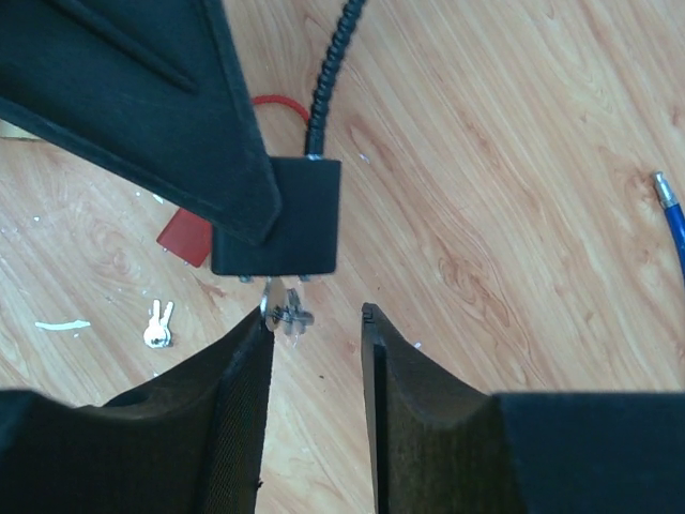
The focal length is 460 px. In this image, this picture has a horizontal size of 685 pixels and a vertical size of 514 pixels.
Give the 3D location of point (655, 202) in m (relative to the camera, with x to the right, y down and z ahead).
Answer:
(0.278, -0.048, 0.408)

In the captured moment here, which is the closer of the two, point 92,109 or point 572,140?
point 92,109

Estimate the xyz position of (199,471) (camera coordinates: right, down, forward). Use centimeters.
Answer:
(-2.1, 3.2, 6.8)

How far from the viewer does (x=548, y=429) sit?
0.033m

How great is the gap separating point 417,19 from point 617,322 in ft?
1.007

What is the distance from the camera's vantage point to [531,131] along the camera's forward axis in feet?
1.243

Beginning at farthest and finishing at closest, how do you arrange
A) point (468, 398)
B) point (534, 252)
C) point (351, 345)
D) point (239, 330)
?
point (534, 252) → point (351, 345) → point (239, 330) → point (468, 398)

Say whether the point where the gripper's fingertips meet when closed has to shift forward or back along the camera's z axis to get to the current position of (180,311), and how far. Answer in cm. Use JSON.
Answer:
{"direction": "forward", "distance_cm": 17.6}

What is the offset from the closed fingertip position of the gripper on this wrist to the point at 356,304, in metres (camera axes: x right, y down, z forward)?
(0.018, 0.018, 0.204)

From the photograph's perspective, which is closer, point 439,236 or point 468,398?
point 468,398

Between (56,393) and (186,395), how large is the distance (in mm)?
296

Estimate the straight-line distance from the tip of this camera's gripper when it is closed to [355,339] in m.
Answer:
0.210

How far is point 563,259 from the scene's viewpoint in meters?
0.390

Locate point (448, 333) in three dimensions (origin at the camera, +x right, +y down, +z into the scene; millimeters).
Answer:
(85, 61, 370)

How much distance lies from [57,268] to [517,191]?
1.145 ft

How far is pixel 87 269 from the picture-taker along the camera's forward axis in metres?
0.311

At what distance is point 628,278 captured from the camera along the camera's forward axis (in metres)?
0.405

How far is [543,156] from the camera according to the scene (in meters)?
0.382

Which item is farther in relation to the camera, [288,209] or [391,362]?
[288,209]

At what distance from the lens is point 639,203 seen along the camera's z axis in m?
0.404

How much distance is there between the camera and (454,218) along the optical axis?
0.367 metres

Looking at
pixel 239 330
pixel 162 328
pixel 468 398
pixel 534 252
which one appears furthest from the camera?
pixel 534 252

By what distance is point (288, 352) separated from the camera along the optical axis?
0.343 m

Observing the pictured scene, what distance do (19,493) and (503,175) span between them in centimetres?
38.4

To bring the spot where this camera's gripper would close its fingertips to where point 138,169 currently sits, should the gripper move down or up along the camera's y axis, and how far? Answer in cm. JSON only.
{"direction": "up", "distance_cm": 3.7}

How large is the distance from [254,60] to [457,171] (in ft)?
0.576

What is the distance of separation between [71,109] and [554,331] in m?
0.393
